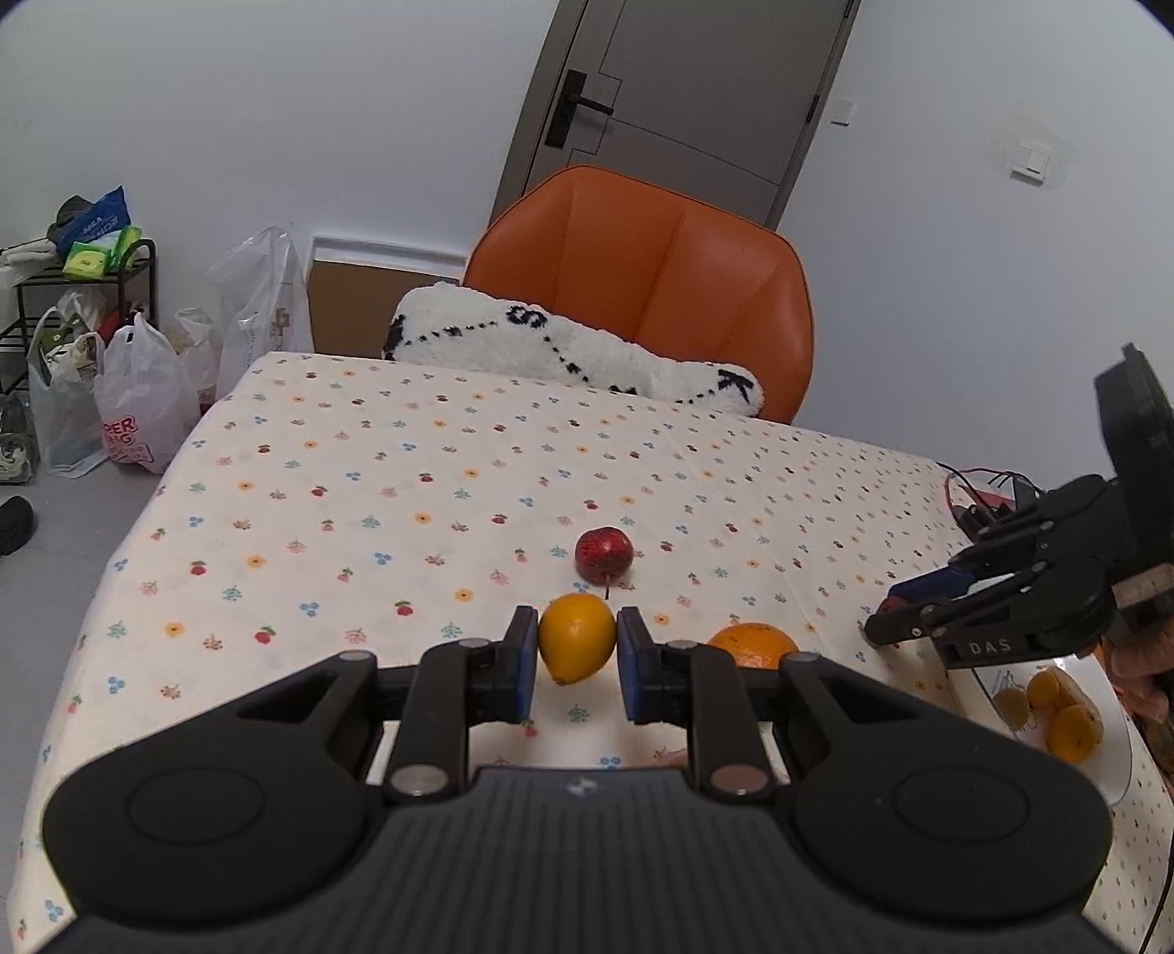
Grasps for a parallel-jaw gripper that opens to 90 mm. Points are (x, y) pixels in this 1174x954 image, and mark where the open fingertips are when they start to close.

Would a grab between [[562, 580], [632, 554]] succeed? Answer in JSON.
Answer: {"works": true}

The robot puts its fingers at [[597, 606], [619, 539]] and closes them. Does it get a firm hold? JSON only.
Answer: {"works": true}

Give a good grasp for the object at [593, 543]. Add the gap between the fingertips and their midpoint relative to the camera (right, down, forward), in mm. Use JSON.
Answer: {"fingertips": [[544, 546], [652, 573]], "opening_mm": 53, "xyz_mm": [9, 32, 254]}

